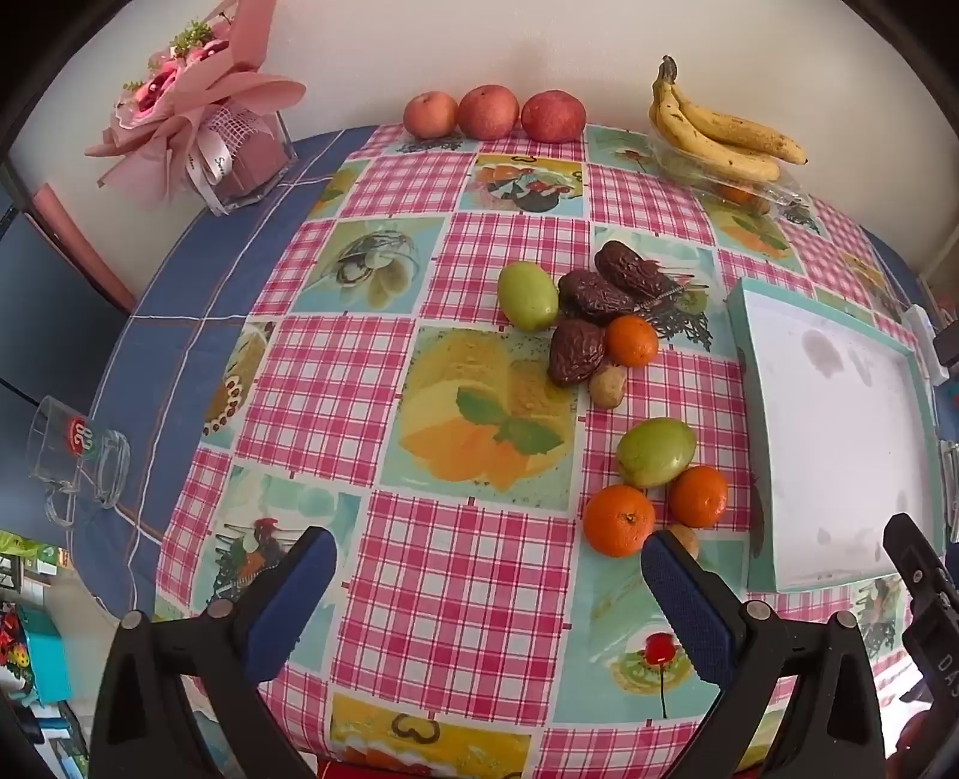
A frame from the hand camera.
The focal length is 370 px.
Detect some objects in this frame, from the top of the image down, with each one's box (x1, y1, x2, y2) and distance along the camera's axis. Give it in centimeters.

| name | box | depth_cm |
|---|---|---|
| red apple | [457, 84, 519, 140] | 30.8 |
| red apple | [521, 90, 586, 143] | 30.0 |
| red apple | [403, 91, 457, 140] | 32.4 |
| clear plastic container | [648, 132, 809, 217] | 27.0 |
| dried red date | [595, 240, 664, 300] | 23.2 |
| green jujube fruit | [497, 261, 559, 333] | 21.7 |
| dried red date | [559, 270, 636, 325] | 21.9 |
| orange fruit | [605, 315, 658, 367] | 20.7 |
| dried red date | [547, 319, 605, 387] | 20.8 |
| green jujube fruit | [616, 418, 696, 489] | 17.8 |
| orange fruit | [668, 466, 728, 529] | 17.1 |
| orange fruit | [583, 484, 655, 557] | 16.8 |

